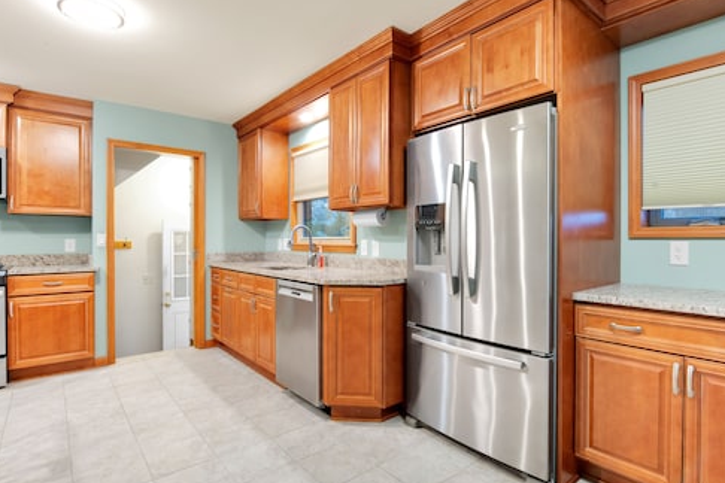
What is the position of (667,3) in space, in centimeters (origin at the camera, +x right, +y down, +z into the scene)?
(147, -114, 189)

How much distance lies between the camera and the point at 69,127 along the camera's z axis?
396cm

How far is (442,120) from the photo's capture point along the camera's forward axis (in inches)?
97.1

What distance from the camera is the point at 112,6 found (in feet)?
7.66

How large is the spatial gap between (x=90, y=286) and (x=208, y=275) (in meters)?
1.09

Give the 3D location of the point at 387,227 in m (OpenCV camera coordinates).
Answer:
(0.21, -0.11, 3.28)

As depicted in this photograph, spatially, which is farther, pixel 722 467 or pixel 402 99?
pixel 402 99

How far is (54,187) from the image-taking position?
154 inches

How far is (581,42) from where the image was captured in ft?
6.55

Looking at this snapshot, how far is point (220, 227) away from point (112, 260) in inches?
42.8

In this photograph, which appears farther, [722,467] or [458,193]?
[458,193]

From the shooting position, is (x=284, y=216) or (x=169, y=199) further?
(x=169, y=199)

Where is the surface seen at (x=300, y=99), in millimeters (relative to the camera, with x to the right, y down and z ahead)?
(-535, -1247, 3551)

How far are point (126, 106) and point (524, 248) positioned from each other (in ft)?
13.2

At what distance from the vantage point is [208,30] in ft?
8.62

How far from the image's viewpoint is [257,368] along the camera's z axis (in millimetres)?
3698

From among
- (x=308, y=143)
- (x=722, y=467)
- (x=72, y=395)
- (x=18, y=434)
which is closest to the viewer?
(x=722, y=467)

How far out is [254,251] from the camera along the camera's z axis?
4907 mm

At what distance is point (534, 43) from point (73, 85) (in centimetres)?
375

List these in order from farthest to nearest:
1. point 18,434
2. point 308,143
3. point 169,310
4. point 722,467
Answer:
point 169,310 → point 308,143 → point 18,434 → point 722,467

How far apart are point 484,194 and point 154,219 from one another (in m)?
4.87

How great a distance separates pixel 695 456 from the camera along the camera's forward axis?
1.61 metres

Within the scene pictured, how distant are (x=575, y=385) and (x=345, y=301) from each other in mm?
1376
